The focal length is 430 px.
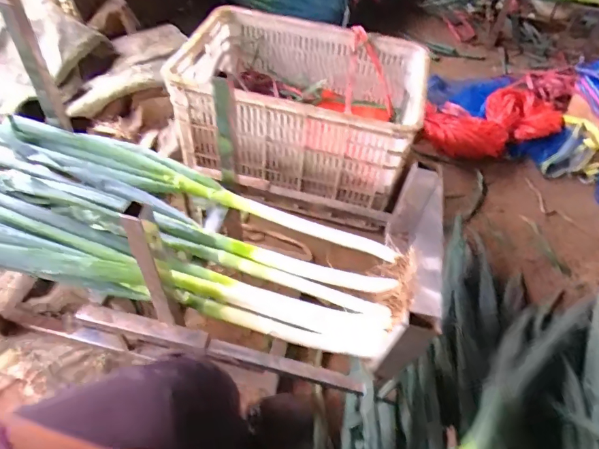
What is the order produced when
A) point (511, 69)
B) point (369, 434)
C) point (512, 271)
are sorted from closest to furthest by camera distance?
point (369, 434)
point (512, 271)
point (511, 69)

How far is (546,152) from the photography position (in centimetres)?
116.8

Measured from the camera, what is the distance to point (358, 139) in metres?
0.829

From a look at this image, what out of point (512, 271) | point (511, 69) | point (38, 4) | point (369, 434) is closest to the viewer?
point (369, 434)

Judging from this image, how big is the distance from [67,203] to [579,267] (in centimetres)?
104.3

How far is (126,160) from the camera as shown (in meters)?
0.788

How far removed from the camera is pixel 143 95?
112.8cm

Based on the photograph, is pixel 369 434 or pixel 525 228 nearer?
pixel 369 434

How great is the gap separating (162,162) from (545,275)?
86.7cm

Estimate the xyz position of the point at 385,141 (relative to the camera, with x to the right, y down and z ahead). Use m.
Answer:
(0.164, -0.157, 0.815)

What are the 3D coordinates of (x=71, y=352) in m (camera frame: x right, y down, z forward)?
(-0.412, 0.232, 0.778)

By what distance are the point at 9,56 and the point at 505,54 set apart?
5.048ft

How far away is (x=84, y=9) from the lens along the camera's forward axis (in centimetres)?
140.9

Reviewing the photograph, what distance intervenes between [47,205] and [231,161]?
38.3 centimetres

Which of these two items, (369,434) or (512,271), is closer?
(369,434)

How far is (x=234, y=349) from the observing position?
61.7 cm

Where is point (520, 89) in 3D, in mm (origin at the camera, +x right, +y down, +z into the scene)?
(627, -384, 1215)

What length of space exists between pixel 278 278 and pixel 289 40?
621 mm

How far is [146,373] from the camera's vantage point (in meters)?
0.351

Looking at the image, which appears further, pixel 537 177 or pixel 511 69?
pixel 511 69

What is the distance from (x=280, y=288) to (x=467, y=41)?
144.1 centimetres

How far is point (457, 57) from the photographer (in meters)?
1.498

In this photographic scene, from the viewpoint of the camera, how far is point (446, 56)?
147.8 centimetres
